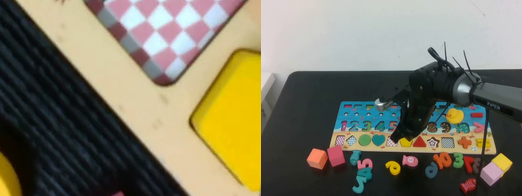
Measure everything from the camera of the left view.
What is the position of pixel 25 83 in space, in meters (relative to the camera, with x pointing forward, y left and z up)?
(0.156, 0.029, 0.004)

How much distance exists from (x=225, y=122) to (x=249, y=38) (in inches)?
0.87

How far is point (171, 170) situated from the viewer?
0.525 feet

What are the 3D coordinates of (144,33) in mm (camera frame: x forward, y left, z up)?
(151, -4, 17)

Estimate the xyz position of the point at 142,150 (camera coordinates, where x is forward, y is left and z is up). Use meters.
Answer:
(0.162, -0.003, -0.014)

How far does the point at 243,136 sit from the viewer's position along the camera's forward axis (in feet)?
0.495

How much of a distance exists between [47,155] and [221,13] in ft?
0.200

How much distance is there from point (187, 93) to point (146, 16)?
2.3 cm

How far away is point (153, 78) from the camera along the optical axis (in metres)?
0.154

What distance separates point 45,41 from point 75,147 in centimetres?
3.1

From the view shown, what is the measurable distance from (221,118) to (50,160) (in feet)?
0.159

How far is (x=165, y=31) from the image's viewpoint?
151 millimetres

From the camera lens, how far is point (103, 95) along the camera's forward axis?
0.153 m

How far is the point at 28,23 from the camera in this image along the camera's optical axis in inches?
5.96

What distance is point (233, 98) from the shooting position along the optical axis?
14.9 centimetres

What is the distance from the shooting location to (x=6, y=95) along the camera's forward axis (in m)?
0.157

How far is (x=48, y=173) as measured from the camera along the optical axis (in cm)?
16.3
